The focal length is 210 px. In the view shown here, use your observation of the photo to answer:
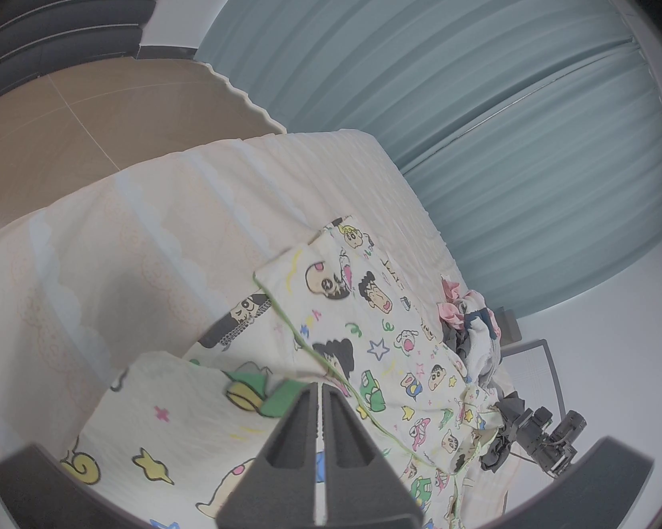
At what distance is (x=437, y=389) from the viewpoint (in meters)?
0.282

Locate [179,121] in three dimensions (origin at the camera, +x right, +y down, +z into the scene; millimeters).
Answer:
(-651, -649, 672)

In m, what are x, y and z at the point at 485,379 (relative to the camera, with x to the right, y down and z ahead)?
(0.464, 0.331, 0.474)

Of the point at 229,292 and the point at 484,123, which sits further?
the point at 484,123

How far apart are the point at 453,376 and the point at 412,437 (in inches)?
7.55

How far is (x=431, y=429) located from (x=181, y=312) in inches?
13.01

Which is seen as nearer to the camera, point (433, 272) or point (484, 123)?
point (433, 272)

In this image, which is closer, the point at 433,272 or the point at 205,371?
the point at 205,371

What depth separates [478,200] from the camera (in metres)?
1.138

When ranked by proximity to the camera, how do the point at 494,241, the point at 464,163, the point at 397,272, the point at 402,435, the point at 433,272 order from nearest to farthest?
the point at 402,435 → the point at 397,272 → the point at 433,272 → the point at 464,163 → the point at 494,241

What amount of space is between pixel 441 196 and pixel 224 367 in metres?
1.427

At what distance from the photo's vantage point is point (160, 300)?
0.103m

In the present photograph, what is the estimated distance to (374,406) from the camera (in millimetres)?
174

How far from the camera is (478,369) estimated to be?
409 millimetres

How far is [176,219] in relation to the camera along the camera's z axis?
133mm

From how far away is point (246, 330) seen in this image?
13.7 cm

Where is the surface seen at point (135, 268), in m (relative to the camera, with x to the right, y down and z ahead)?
(-0.122, 0.001, 0.098)

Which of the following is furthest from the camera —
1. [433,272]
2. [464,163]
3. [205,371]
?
[464,163]

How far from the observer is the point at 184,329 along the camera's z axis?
0.349ft

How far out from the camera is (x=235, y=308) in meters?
0.139

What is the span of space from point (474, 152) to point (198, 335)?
1437 mm

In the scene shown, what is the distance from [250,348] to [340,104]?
4.500 ft

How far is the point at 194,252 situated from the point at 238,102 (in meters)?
1.481
